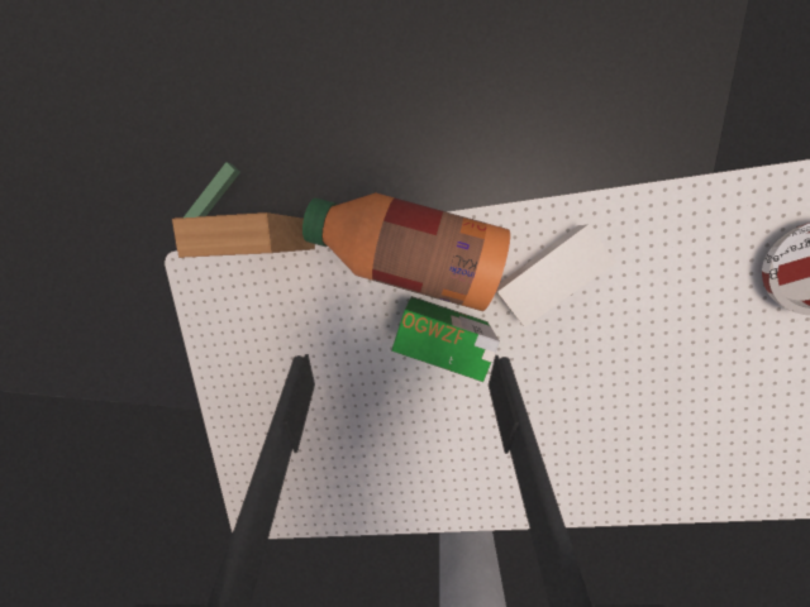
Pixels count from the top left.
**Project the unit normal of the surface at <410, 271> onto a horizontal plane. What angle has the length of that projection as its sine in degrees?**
27°

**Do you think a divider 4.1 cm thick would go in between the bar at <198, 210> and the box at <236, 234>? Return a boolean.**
False

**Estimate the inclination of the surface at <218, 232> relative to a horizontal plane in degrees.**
0°

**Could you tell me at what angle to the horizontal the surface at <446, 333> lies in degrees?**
1°

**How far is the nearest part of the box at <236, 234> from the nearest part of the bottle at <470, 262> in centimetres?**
0.5 cm

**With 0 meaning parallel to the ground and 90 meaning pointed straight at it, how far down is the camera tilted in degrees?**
78°

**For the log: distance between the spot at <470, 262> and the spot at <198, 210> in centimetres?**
20.9 cm

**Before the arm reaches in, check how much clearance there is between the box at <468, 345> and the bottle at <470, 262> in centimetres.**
0.8 cm

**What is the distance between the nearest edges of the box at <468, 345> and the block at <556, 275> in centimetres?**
1.8 cm

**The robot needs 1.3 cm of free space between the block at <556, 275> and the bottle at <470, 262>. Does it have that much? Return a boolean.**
False

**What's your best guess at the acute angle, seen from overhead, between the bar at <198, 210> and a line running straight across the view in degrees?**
46°

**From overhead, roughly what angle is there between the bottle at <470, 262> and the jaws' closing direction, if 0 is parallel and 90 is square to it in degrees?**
15°

